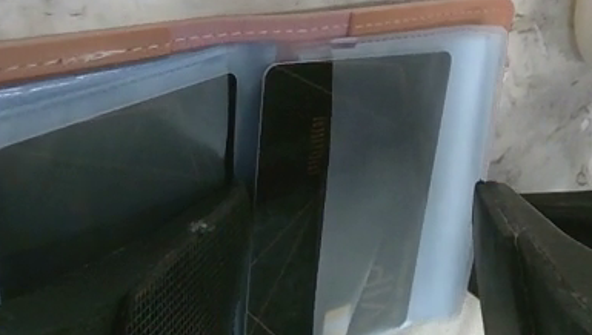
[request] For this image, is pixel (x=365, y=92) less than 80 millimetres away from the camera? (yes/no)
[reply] no
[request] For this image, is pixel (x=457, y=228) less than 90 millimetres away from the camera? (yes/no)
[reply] no
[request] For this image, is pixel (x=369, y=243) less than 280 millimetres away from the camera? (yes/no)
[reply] yes
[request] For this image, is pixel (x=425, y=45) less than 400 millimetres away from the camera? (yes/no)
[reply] yes
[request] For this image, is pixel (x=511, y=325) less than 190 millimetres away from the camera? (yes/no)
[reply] yes
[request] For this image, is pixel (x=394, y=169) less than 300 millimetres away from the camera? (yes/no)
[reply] yes
